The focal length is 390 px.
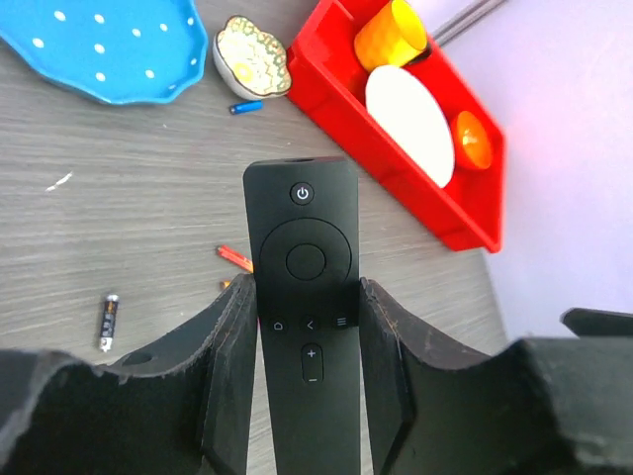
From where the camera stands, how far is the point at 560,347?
0.035 m

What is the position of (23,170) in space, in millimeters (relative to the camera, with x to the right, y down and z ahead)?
(-225, -53, 294)

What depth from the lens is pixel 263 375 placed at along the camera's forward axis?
378mm

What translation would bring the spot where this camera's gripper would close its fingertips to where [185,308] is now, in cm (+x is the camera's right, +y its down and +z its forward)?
(-11.5, 4.3, 19.7)

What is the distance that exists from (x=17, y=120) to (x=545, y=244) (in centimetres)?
78.0

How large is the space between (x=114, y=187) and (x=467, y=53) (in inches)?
29.56

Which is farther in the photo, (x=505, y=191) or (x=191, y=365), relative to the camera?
(x=505, y=191)

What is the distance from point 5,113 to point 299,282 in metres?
0.305

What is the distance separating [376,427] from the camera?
104mm

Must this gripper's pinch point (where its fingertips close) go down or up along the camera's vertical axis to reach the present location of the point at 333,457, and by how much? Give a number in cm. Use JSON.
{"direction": "down", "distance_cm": 7.7}

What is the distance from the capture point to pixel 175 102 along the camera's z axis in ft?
1.295

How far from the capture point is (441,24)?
802 millimetres

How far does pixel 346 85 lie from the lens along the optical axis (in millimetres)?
586

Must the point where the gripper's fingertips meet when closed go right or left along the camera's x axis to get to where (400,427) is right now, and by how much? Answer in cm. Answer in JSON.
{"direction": "right", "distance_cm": 2.0}

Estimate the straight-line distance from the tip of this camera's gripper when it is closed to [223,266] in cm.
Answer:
24.9

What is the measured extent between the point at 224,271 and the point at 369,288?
0.276 meters

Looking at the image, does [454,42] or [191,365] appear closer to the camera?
[191,365]

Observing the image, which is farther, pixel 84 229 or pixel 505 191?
pixel 505 191

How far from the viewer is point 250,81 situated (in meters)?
0.421

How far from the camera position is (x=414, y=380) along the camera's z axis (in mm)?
67

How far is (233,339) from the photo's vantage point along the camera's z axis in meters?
0.090

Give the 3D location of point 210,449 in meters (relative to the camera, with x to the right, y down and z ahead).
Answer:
(-0.020, 0.039, 0.072)

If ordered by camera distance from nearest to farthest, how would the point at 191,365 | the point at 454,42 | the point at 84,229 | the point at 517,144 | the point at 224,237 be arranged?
the point at 191,365 → the point at 84,229 → the point at 224,237 → the point at 517,144 → the point at 454,42

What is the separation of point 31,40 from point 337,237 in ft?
1.117

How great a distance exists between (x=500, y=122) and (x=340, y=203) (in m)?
0.752

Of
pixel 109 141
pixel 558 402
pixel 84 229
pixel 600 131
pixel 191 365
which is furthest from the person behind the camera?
pixel 600 131

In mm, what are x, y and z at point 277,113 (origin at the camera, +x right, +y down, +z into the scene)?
(-50, -157, 483)
